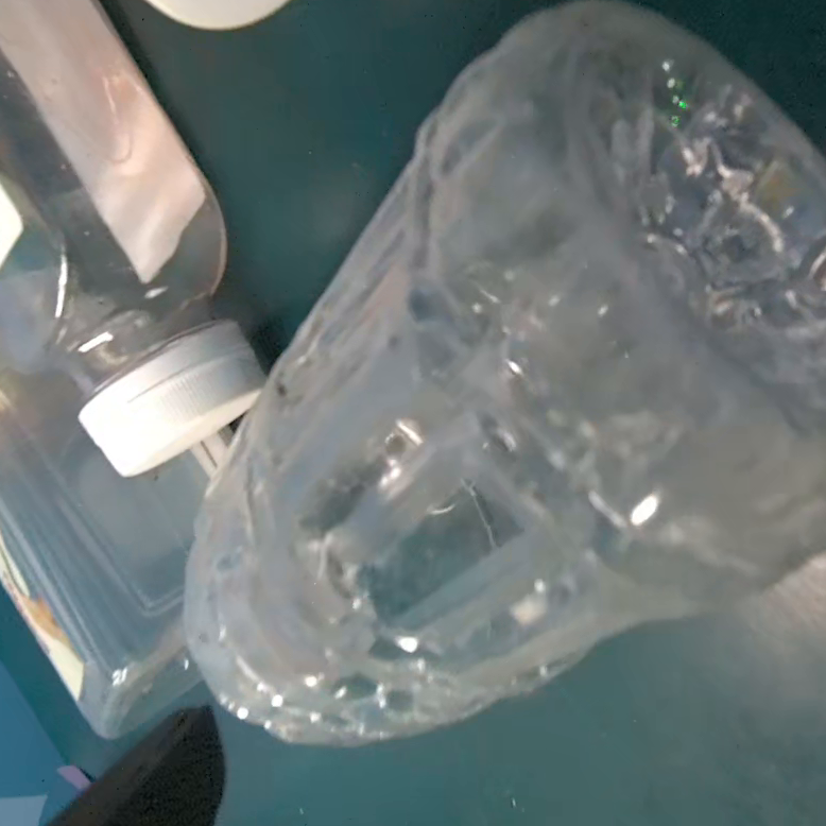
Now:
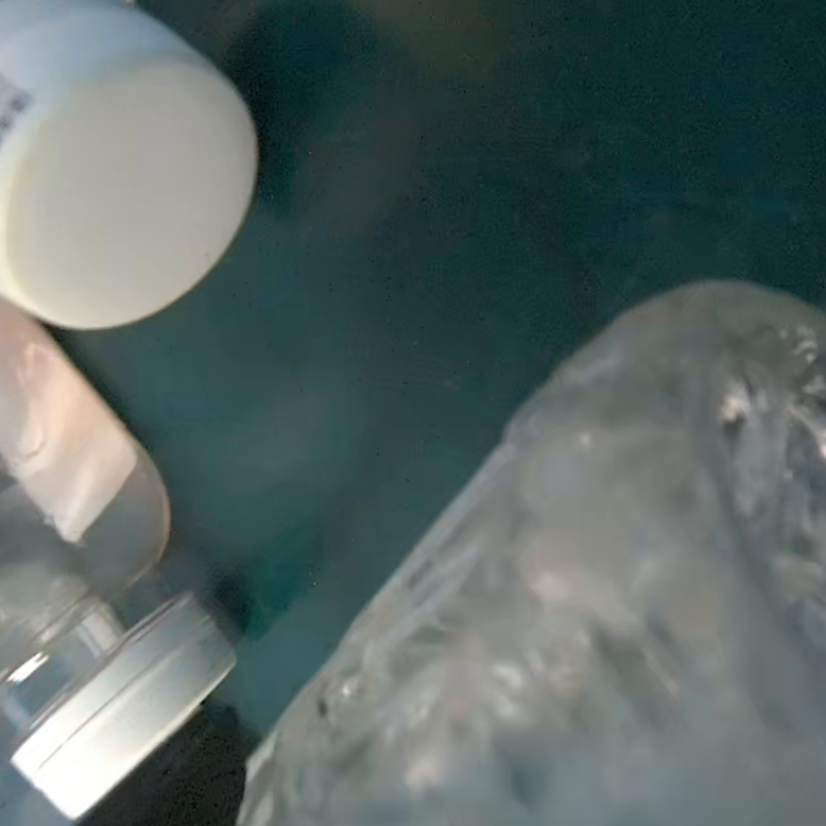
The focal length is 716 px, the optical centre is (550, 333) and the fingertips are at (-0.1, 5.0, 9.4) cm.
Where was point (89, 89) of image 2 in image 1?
out of view
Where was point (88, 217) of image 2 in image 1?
out of view
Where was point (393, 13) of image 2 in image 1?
out of view
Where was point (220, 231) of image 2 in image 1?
out of view
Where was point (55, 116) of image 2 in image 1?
out of view
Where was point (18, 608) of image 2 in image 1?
[96, 287]
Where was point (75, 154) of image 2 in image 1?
out of view
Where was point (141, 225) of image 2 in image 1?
out of view
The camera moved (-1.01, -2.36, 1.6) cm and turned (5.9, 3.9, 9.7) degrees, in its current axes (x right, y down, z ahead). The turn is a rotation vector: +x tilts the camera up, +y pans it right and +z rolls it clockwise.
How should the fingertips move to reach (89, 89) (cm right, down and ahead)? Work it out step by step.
In image 1: out of view, so can't triangulate
Depth by eye ≈ 8.3 cm
Right of the camera ≈ -5.4 cm
Down from the camera ≈ -2.6 cm
Offset = (right, down, depth) − fingertips = (-5.4, -2.6, 8.3) − (-0.1, 5.0, 9.4) = (-5.3, -7.6, -1.1) cm
Is that point where the fingertips would close? no
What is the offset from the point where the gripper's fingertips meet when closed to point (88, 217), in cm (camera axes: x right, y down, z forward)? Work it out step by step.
In image 1: out of view, so can't triangulate
Depth by eye ≈ 8.7 cm
Right of the camera = (x − centre x) × depth / focal length = (88 − 550) × 8.7 / 716 = -5.6 cm
Down from the camera = (y − centre y) × depth / focal length = (217 − 333) × 8.7 / 716 = -1.4 cm
Offset = (right, down, depth) − fingertips = (-5.6, -1.4, 8.7) − (-0.1, 5.0, 9.4) = (-5.5, -6.4, -0.7) cm
Is that point where the fingertips would close? no
